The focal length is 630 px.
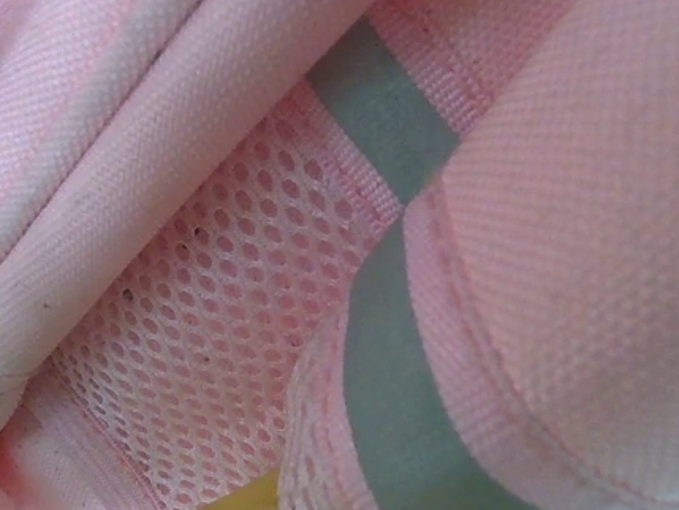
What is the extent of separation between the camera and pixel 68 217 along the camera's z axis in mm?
69

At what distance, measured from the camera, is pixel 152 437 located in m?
0.095

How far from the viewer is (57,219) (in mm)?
70

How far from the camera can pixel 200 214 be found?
80mm

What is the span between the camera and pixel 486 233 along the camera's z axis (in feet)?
0.168

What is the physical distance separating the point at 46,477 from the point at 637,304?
9.9cm

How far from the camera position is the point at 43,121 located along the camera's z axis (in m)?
0.068

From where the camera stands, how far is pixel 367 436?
0.054 metres

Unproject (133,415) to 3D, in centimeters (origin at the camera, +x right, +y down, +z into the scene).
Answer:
(-3.2, 2.5, 9.5)

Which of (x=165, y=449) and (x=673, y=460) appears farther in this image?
(x=165, y=449)

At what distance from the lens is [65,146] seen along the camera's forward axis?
2.63 inches

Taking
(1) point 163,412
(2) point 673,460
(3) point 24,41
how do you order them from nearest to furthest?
(2) point 673,460
(3) point 24,41
(1) point 163,412

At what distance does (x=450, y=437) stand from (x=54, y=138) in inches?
2.02

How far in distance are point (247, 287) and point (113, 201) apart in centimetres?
2.1

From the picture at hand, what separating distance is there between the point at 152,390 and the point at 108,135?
0.042 m

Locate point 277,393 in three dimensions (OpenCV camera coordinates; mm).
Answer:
(-9, 20, 90)

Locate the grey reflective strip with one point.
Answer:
[393, 357]

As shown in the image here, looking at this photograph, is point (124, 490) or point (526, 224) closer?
point (526, 224)
